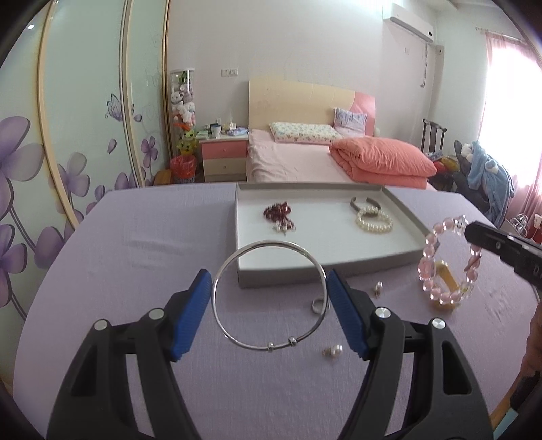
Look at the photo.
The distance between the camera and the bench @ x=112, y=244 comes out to 27.5 cm.
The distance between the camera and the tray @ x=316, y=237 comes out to 31.7 cm.
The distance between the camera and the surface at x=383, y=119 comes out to 215.9 cm.
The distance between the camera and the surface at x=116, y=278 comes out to 22.4 cm.
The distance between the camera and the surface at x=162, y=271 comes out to 24.6 cm.
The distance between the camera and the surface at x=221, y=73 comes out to 167.7 cm.
